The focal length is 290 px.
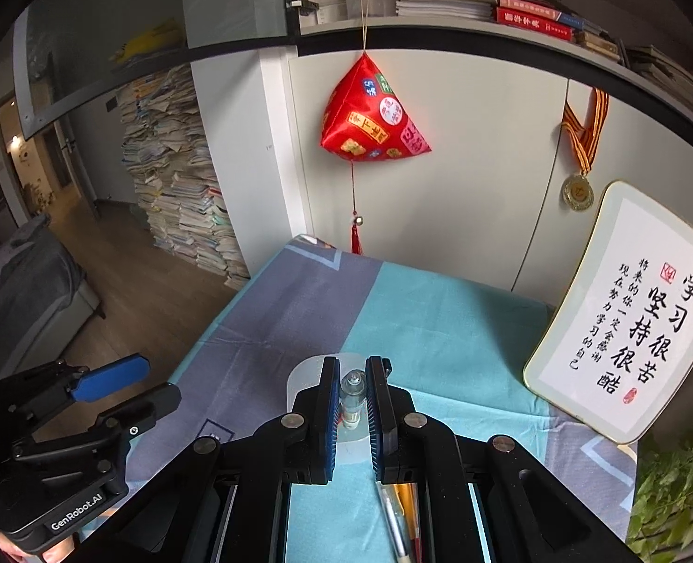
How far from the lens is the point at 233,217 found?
785 mm

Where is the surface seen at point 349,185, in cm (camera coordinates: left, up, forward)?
(-0.6, 21.4, 61.7)

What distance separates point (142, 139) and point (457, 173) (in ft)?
4.069

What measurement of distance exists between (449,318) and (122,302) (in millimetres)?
1557

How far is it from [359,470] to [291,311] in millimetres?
216

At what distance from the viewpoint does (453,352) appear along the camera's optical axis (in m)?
0.309

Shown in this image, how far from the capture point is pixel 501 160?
42.6 cm

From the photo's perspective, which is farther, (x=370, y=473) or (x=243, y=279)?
(x=243, y=279)

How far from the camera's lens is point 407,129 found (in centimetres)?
42.0

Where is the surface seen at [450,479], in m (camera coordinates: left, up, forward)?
(-0.023, -0.043, 0.049)

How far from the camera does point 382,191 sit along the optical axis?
590 millimetres

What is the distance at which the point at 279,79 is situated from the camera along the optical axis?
0.484 m

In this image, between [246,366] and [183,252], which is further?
[183,252]

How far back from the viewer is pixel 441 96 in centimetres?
39.9

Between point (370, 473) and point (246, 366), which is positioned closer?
point (370, 473)

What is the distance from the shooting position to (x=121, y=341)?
0.997m

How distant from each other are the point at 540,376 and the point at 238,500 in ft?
1.032

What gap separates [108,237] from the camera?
1.739 metres

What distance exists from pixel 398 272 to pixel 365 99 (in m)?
0.273

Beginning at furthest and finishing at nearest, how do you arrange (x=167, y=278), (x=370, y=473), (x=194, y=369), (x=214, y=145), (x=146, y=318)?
(x=167, y=278)
(x=146, y=318)
(x=214, y=145)
(x=194, y=369)
(x=370, y=473)

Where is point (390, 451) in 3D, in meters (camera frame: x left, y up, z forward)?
(-0.012, -0.045, 0.066)

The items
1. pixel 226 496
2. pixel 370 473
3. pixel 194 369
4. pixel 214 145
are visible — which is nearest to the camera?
pixel 226 496

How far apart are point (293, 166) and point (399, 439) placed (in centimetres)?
65.9
